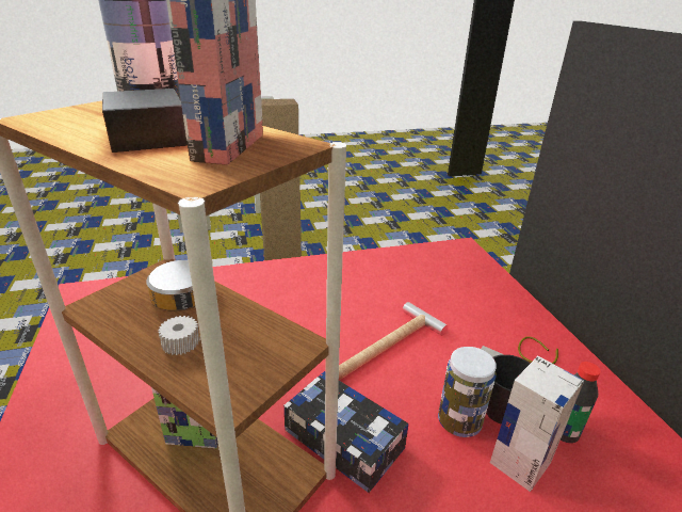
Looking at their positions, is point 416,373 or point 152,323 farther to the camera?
point 416,373

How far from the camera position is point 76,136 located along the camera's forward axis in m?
0.47

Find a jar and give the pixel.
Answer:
(467, 390)

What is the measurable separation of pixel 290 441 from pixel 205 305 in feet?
1.54

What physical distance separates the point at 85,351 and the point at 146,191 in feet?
2.40

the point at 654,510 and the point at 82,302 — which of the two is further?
the point at 654,510

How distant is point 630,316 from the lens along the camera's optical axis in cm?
110.4

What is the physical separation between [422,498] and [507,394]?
0.22 m

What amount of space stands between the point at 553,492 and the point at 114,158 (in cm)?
75.5

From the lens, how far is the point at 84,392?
70.5 cm

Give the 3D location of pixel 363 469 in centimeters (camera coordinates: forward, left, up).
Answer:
(69.0, -3.4, -31.6)

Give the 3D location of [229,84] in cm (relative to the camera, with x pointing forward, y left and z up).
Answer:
(38.8, 9.3, 14.2)

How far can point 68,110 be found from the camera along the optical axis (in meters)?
0.55

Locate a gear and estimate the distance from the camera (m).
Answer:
[179, 335], 0.561 m

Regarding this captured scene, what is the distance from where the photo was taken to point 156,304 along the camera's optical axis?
63.7 centimetres

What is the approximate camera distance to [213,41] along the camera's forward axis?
354 mm

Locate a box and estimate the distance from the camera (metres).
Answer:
[535, 421], 0.661 metres

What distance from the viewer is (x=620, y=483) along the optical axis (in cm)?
73.2

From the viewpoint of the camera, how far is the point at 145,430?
775mm

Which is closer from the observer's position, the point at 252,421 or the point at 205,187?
the point at 205,187
